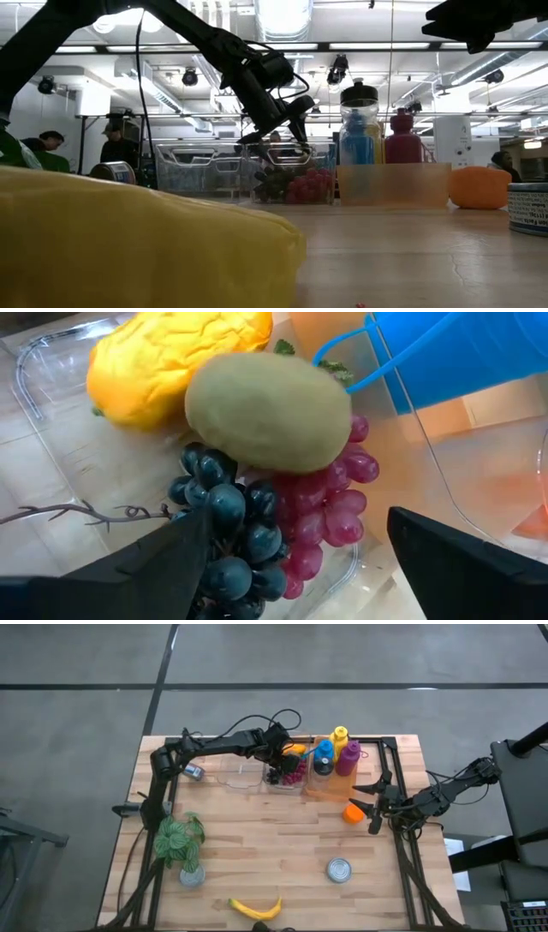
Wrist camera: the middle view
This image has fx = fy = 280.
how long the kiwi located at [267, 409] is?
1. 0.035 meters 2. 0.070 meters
2
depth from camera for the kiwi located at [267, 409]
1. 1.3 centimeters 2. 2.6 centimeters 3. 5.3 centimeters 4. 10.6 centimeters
4
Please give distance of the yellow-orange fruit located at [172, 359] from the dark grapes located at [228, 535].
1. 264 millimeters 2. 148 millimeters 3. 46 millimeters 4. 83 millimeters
4
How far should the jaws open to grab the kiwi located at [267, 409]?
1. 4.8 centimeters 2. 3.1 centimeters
1
